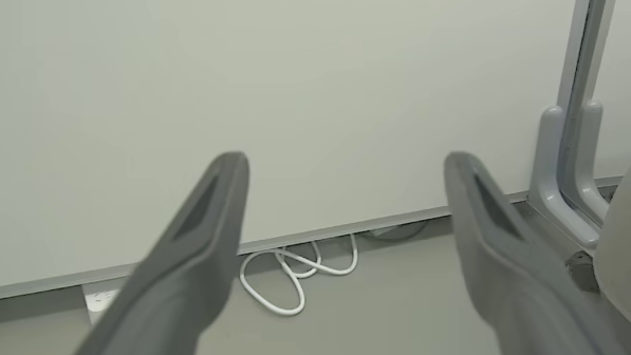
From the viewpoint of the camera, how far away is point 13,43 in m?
0.61

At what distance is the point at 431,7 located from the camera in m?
0.69

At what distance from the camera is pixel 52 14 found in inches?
23.64

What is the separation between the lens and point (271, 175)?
0.77m

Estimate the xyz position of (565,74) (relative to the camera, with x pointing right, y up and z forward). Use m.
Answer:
(0.406, 0.166, 0.788)

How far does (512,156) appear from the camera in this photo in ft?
2.78

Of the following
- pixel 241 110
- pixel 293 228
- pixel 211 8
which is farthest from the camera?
pixel 293 228

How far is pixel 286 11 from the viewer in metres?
0.65

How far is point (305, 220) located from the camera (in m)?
0.82

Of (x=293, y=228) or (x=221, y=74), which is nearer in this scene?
(x=221, y=74)

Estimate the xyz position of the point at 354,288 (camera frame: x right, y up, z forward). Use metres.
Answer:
(0.065, -0.175, 0.831)

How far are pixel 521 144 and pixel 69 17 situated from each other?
686 millimetres

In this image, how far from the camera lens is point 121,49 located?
2.084 feet

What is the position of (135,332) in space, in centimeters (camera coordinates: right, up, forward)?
(-2.3, -2.0, 7.2)

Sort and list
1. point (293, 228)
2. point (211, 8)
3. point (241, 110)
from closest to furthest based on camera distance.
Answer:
1. point (211, 8)
2. point (241, 110)
3. point (293, 228)

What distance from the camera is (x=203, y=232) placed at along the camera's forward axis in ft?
0.28

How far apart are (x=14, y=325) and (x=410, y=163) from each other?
2.105 feet

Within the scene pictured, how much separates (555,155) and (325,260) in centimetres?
43.5

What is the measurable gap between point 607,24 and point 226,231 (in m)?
0.85

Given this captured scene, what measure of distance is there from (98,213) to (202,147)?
0.17m

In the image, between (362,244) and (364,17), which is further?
(362,244)

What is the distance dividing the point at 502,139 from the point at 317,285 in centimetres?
38.3

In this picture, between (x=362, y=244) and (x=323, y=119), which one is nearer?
(x=323, y=119)
